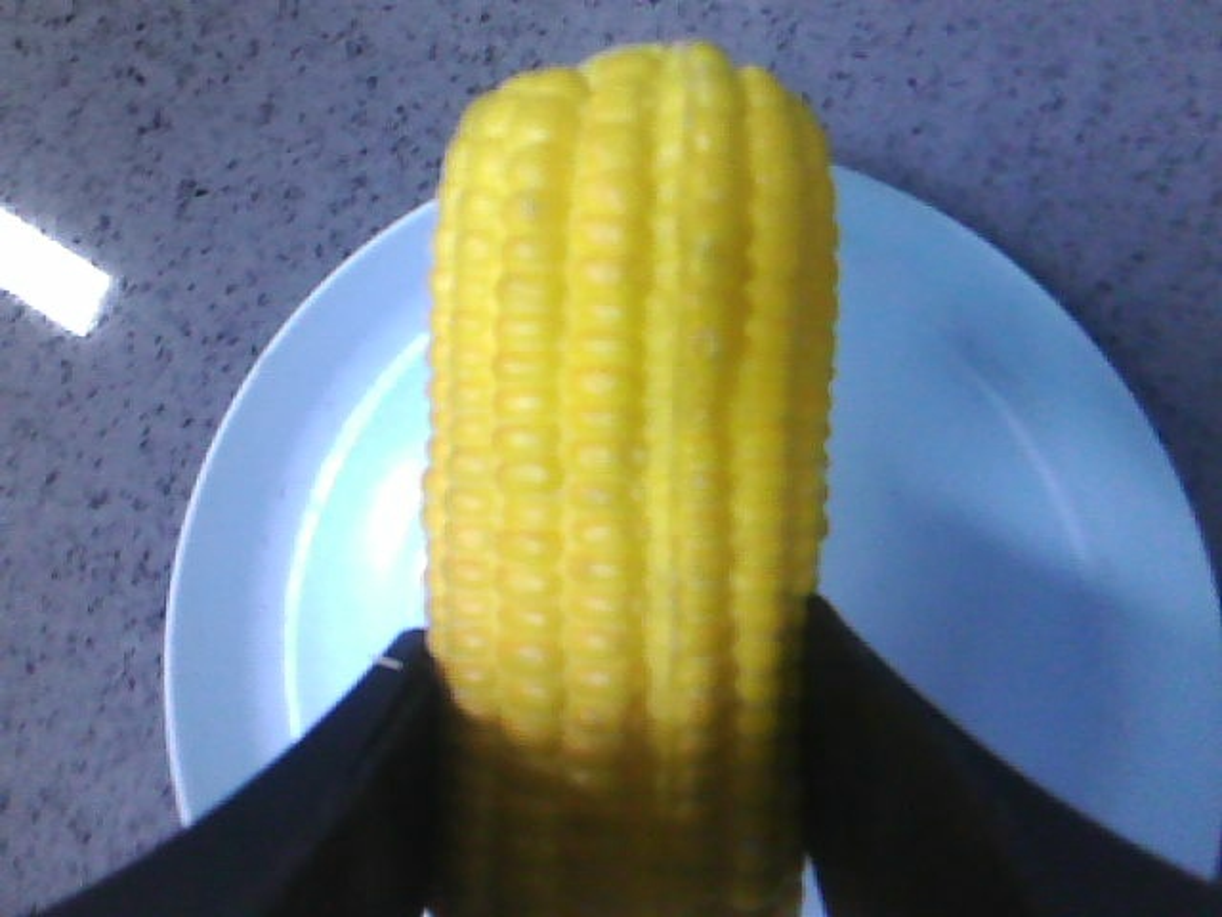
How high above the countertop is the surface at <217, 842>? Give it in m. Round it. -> 0.12 meters
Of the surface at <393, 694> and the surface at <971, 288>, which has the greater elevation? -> the surface at <393, 694>
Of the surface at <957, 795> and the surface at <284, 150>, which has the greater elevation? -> the surface at <957, 795>
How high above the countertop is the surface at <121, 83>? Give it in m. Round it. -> 0.00 meters
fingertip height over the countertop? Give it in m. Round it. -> 0.07 meters
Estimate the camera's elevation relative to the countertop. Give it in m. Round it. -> 0.18 meters
